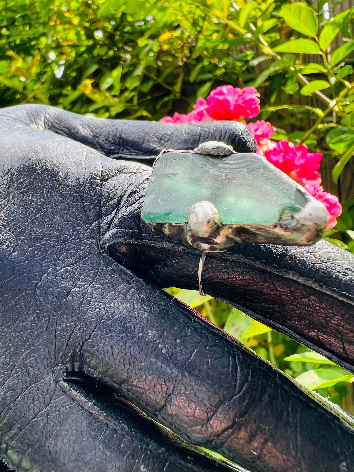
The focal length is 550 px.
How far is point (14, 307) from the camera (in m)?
0.174
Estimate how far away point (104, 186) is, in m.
0.184
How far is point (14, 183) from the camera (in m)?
0.186
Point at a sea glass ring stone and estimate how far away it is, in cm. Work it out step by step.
Location: (229, 201)
Opposite edges: (148, 187), (325, 218)
Size in pixels = √((325 - 148)² + (218 - 187)²) = 180 px
Physical size ≈ 5.1 cm
Distance = focal length × physical size / size in pixels = 550 × 5.1 / 180 = 15.6 cm
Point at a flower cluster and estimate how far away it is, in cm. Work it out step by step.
Location: (262, 133)
Opposite edges: (208, 96), (341, 207)
Size in pixels = √((341 - 208)² + (207 - 96)²) = 173 px
Physical size ≈ 8.0 cm
Distance = focal length × physical size / size in pixels = 550 × 8.0 / 173 = 25.4 cm
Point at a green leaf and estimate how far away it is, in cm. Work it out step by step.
Location: (309, 358)
Opposite edges: (284, 357), (334, 363)
Size in pixels = √((334 - 284)² + (363 - 357)²) = 50 px
Physical size ≈ 2.2 cm
Distance = focal length × physical size / size in pixels = 550 × 2.2 / 50 = 24.2 cm
